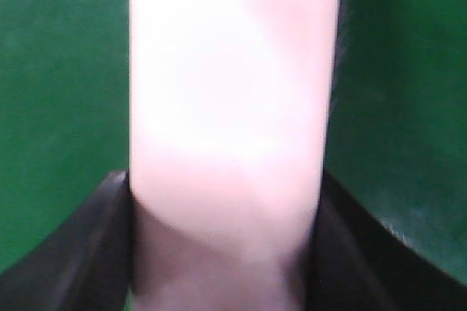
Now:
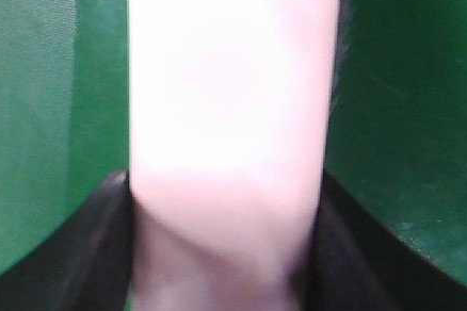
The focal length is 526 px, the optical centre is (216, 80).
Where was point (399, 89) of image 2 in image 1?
[373, 91]
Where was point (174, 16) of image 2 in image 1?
moved
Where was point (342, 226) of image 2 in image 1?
on the gripper
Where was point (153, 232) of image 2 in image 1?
moved
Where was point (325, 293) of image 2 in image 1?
on the gripper
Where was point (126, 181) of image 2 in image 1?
on the gripper
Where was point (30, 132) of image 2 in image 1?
out of view
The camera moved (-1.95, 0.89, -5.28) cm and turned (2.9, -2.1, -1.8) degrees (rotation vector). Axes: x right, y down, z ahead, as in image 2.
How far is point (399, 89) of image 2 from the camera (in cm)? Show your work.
Same point in image 1: (373, 91)
Lens distortion: small
Without the rotation = (373, 91) rotated by (-2.9, 2.1, 1.8) degrees = (394, 123)
Shift in y = 123 - 89 = 34 px
Pixels from centre = 123 - 80 = 43 px
Depth = (focal length × move down - pixels from centre × move ahead) / shift = (526 × 0.89 - 43 × (-5.28)) / 34 = (468.14 - (-227.04)) / 34 = 695.18 / 34 = 20.4 cm
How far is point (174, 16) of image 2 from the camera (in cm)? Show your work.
Same point in image 1: it moved, so can't triangulate
Estimated depth ≈ 9.6 cm
